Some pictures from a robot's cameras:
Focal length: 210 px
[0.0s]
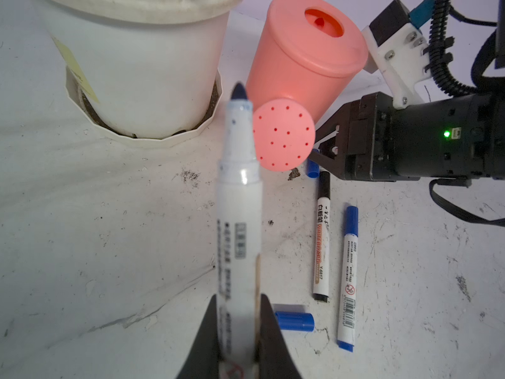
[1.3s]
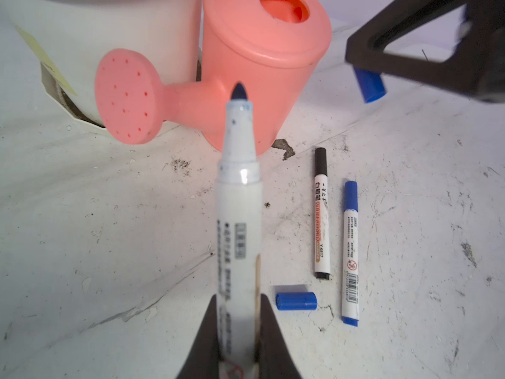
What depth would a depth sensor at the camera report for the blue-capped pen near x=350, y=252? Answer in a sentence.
The camera is 21.9 centimeters from the blue-capped pen near x=350, y=252.

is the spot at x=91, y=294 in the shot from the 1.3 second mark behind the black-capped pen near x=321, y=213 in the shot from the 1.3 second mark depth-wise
no

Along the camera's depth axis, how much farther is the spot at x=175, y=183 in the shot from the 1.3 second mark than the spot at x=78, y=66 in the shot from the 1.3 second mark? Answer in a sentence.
That's about 7.0 centimeters.

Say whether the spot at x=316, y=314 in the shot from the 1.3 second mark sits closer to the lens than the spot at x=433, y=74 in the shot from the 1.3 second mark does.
no

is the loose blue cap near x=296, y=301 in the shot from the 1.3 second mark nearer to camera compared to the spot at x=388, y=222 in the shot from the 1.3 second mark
yes

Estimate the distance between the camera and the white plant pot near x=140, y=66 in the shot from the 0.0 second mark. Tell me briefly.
Estimated at 14.0 centimeters.

